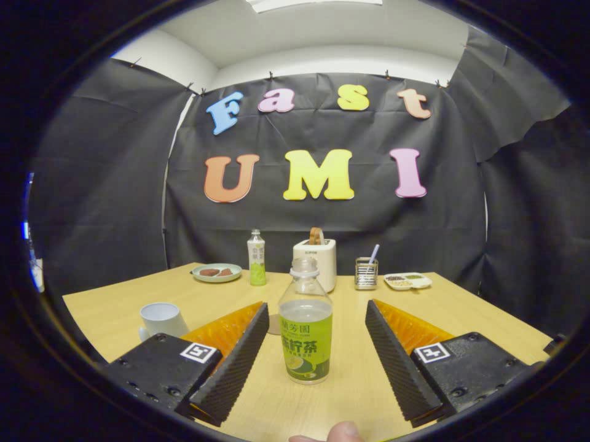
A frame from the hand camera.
[request] Find the depth of the small metal holder. Tell me briefly.
[reply] Close to 57.2 centimetres.
[request] Which of the two, point column 473, row 214 or point column 442, row 344, is further from the camera? Tell me briefly.
[reply] Point column 473, row 214.
[request] Point to the white divided dish.
[reply] column 407, row 281
[request] Roughly how far is point column 373, row 110 from the bottle @ column 305, row 325 in the actual scene? Tell me briefly.
[reply] 117.2 centimetres
